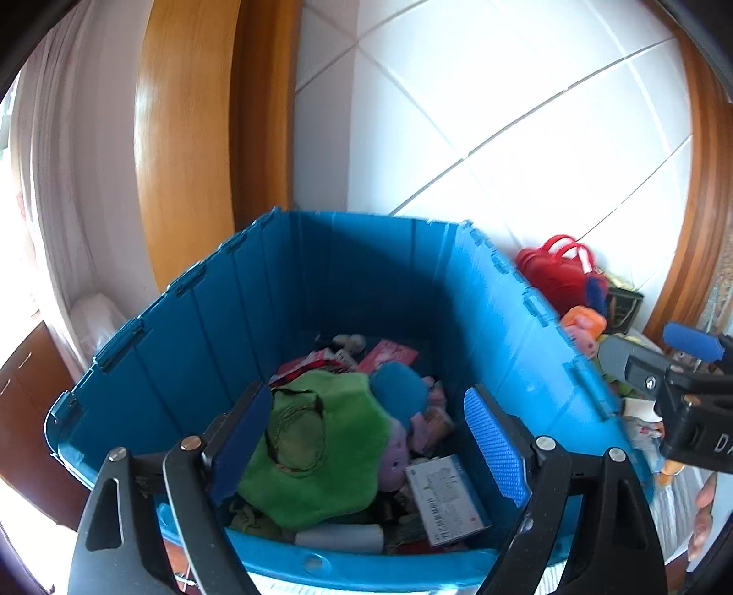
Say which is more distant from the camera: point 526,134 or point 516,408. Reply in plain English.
Between point 526,134 and point 516,408, the one lying at greater depth is point 526,134.
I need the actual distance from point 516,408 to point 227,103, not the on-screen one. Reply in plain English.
In the real scene, point 516,408 and point 227,103 are separated by 71.1 cm, point to point.
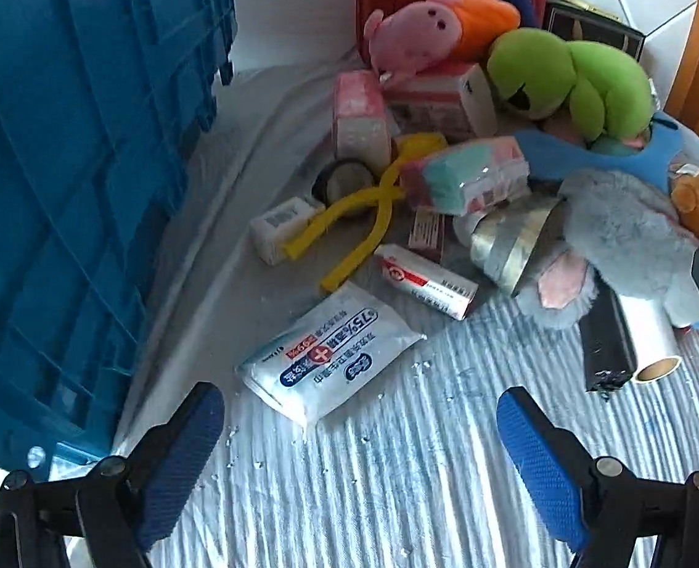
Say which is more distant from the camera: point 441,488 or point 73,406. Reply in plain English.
Between point 441,488 and point 73,406, the one lying at greater depth is point 441,488.
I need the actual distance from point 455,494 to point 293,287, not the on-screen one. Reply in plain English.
In the real scene, point 455,494 and point 293,287 are separated by 18.6 cm, point to point.
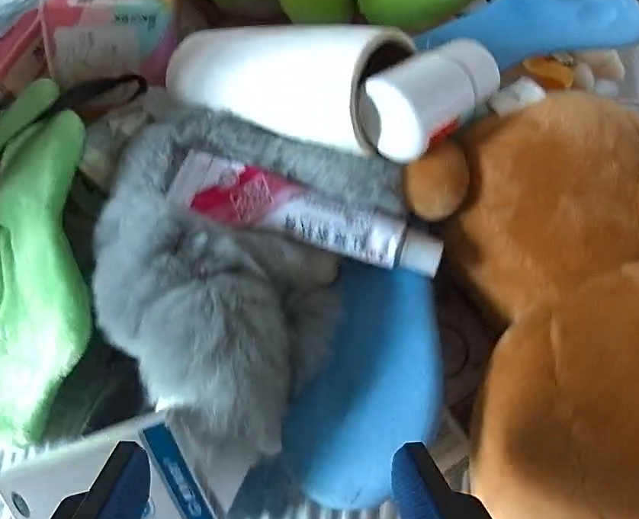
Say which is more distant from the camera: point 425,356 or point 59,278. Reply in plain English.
Between point 425,356 and point 59,278, the one lying at greater depth is point 59,278.
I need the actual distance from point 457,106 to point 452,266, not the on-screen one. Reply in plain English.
In the real scene, point 457,106 and point 452,266 are separated by 5.9 cm, point to point.
